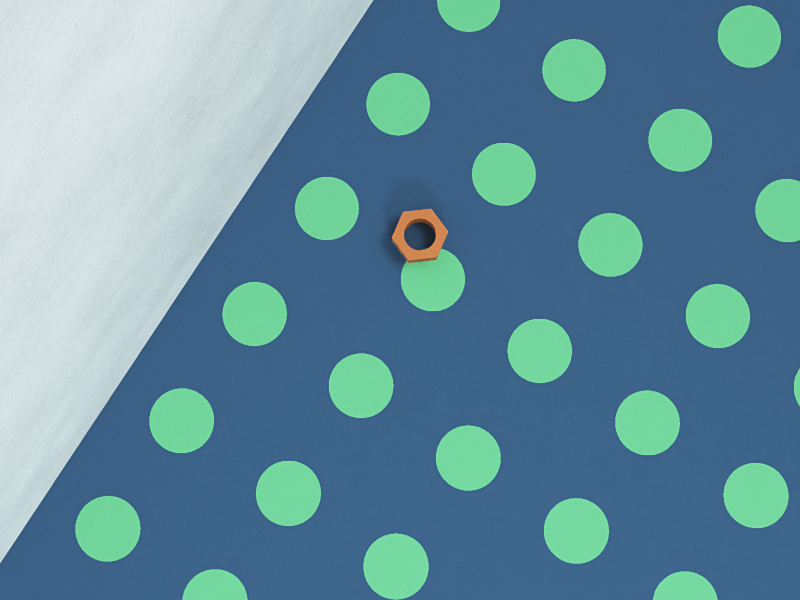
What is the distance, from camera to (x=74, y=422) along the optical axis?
0.43 metres

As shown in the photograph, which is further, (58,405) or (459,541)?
(459,541)

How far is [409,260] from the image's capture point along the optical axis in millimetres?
448

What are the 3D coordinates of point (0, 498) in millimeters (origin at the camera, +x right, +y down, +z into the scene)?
(-92, 46, 398)

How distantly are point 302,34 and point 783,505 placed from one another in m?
0.17

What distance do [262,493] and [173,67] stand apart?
166 mm

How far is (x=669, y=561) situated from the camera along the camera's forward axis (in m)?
0.45

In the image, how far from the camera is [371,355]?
0.45 metres

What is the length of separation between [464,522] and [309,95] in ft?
0.39

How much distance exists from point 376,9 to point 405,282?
2.91 inches

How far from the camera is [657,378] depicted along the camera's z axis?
0.45 meters

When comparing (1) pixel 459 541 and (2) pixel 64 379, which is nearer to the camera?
(2) pixel 64 379

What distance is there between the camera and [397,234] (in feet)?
1.47

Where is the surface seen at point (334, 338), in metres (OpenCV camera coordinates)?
(-0.017, 0.010, 0.453)

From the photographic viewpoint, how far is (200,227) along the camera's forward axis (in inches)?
16.78

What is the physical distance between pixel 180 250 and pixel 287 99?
4.7cm

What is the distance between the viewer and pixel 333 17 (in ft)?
1.39

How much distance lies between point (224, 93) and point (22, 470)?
0.347ft

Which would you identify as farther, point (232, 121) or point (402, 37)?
point (402, 37)

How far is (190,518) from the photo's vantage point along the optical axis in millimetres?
448

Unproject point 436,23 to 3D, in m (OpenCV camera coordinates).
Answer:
(0.010, -0.074, 0.460)
